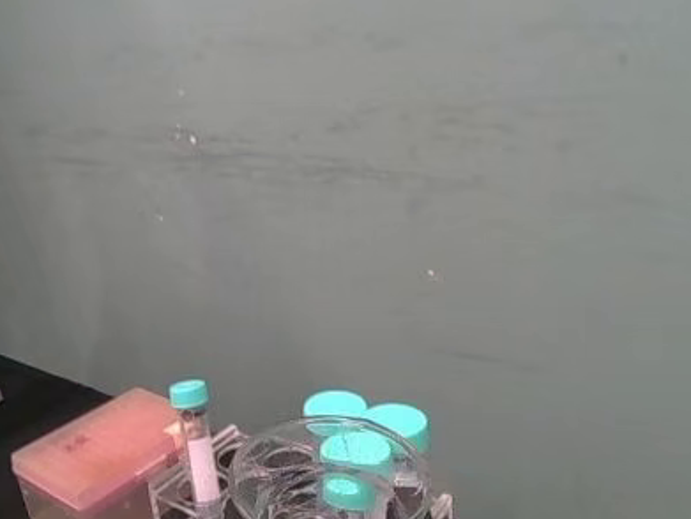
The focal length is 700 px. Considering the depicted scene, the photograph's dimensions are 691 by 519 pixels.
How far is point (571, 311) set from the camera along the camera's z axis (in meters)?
0.672

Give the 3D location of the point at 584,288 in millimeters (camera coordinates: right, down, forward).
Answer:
(216, 27, 659)

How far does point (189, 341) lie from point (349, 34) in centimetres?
50.6

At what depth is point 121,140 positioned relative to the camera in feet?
3.057

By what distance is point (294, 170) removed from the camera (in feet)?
2.596

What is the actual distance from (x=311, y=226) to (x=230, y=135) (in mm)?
150

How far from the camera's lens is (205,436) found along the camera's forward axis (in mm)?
396

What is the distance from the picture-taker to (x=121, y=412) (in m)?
0.512

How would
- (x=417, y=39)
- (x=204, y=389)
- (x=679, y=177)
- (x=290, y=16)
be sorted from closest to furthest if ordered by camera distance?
1. (x=204, y=389)
2. (x=679, y=177)
3. (x=417, y=39)
4. (x=290, y=16)

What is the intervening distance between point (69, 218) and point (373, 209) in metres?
0.553

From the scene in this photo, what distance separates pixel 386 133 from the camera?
0.715 meters

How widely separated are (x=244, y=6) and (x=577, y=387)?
524 millimetres

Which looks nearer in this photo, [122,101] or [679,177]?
[679,177]

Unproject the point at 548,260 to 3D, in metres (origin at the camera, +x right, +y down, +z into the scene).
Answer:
(0.187, 0.001, 0.667)

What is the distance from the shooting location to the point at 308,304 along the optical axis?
33.24 inches

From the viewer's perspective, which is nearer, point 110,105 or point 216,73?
point 216,73

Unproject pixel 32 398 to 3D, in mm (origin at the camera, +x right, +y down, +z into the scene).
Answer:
(-303, 135, 645)

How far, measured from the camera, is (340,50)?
711 mm

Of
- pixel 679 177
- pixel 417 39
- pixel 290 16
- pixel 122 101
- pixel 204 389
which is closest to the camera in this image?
pixel 204 389

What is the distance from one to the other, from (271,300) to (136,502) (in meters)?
0.441

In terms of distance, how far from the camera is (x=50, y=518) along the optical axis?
450mm

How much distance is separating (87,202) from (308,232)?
408 mm
